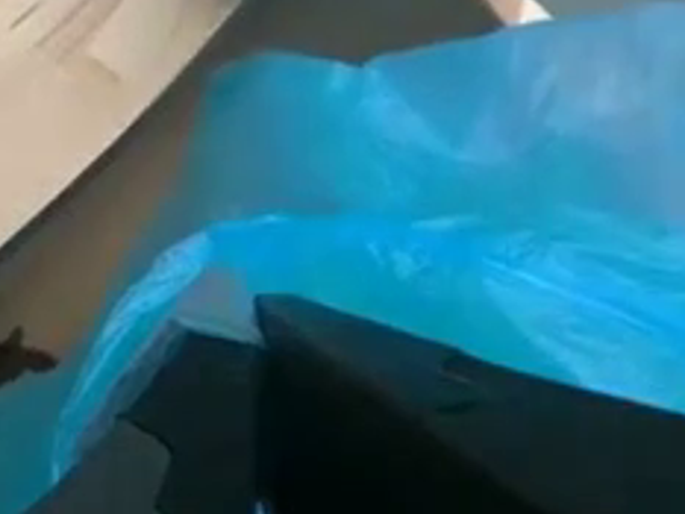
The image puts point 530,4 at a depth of 678 millimeters.
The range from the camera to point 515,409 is 70 millimeters.
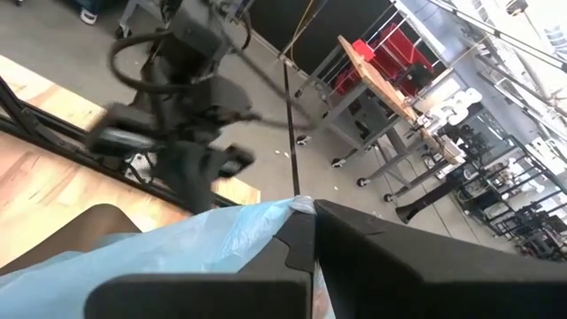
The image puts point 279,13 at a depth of 4255 millimeters.
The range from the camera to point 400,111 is 3019 millimeters.
